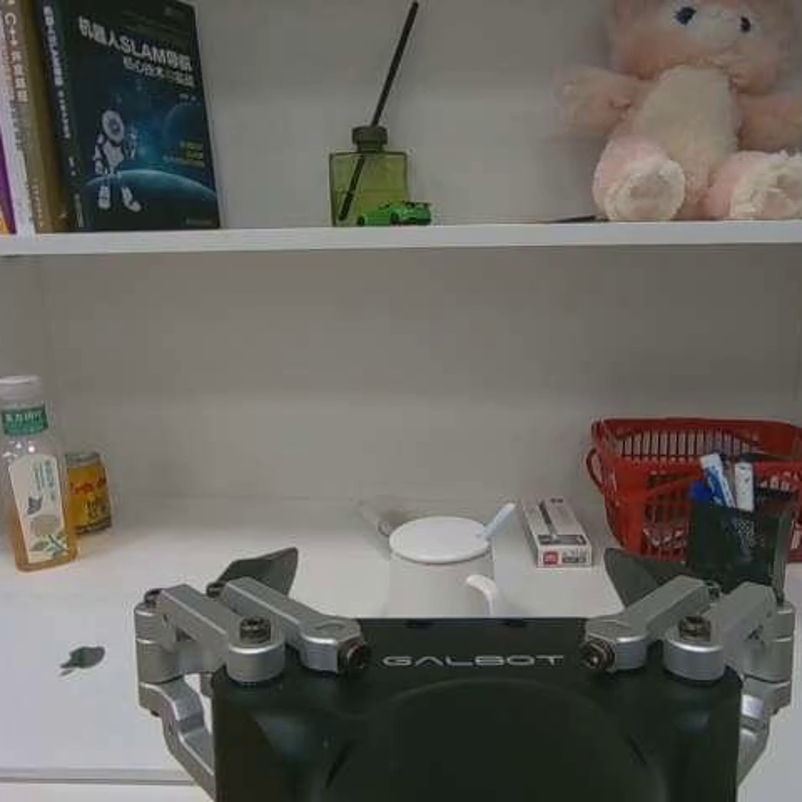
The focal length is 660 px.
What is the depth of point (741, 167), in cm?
58.5
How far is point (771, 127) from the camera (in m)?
0.641
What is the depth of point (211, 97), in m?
0.778
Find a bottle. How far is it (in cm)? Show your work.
Pixel: (32, 455)
Opposite edges: (21, 377), (45, 567)
Span in pixels = √((45 − 21)² + (567 − 377)²) = 192 px
Actual span ≈ 20.4 cm
Depth = focal length × actual span ÷ span in pixels = 660 × 20.4 ÷ 192 = 70.1 cm
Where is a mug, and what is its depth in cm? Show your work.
Pixel: (440, 555)
Opposite edges: (391, 567), (492, 567)
Span in pixels = 492 − 391 = 101 px
Actual span ≈ 8.0 cm
Depth = focal length × actual span ÷ span in pixels = 660 × 8.0 ÷ 101 = 52.3 cm
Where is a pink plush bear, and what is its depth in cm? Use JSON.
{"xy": [695, 124], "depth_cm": 62.8}
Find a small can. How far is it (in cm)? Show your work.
Pixel: (91, 502)
Opposite edges: (86, 453), (93, 532)
Span in pixels = √((93 − 86)² + (532 − 453)²) = 79 px
Actual span ≈ 9.4 cm
Depth = focal length × actual span ÷ span in pixels = 660 × 9.4 ÷ 79 = 78.5 cm
